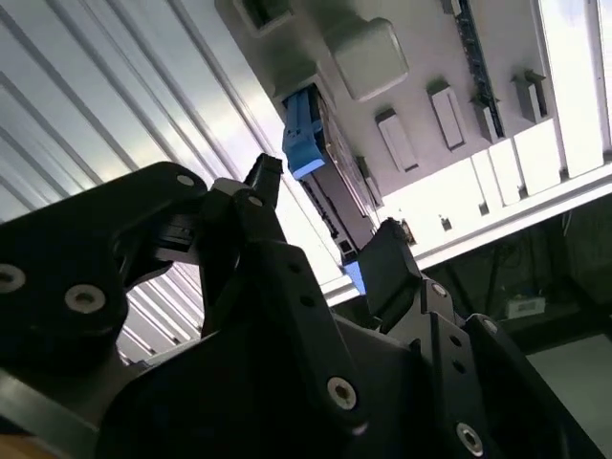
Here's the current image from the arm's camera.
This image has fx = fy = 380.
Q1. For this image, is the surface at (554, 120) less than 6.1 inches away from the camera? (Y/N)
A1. N

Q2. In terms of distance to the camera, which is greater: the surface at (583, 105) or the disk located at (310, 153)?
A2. the surface at (583, 105)

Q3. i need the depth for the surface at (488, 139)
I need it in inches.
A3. 12.7 inches

